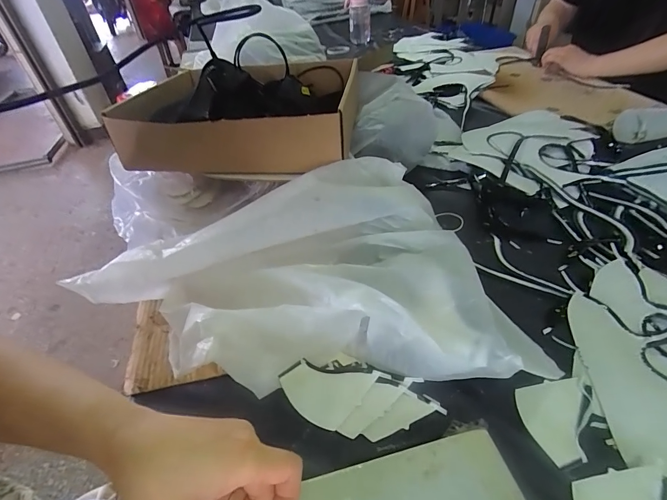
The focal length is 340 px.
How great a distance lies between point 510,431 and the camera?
30.9 centimetres

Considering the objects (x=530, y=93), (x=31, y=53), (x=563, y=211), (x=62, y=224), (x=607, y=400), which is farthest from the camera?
(x=31, y=53)

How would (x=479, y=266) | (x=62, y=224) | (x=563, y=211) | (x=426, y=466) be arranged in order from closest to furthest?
(x=426, y=466) → (x=479, y=266) → (x=563, y=211) → (x=62, y=224)

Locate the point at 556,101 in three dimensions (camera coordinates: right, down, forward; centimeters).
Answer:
(53.0, -35.5, 82.1)

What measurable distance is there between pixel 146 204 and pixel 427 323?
1.425 feet

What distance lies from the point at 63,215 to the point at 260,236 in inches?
76.97

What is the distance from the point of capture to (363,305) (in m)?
0.307

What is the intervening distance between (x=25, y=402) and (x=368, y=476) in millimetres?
253

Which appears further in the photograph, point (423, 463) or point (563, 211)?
point (563, 211)

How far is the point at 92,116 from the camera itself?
2295 mm

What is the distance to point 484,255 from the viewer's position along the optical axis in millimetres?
486

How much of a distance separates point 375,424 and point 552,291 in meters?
0.277

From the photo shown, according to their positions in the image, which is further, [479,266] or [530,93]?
[530,93]

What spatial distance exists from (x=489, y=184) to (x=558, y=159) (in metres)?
0.164

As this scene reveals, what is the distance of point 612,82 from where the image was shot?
33.66 inches

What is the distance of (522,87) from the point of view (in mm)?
883

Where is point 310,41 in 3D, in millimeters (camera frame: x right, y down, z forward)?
(-65, -587, 972)

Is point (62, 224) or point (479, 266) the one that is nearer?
point (479, 266)

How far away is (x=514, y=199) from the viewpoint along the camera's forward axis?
55.5 centimetres

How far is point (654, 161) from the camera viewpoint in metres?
0.587

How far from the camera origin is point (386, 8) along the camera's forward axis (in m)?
1.849

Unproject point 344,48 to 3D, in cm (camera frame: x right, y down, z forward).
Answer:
(4.0, -76.2, 130.4)

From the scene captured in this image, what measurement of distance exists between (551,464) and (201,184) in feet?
1.780
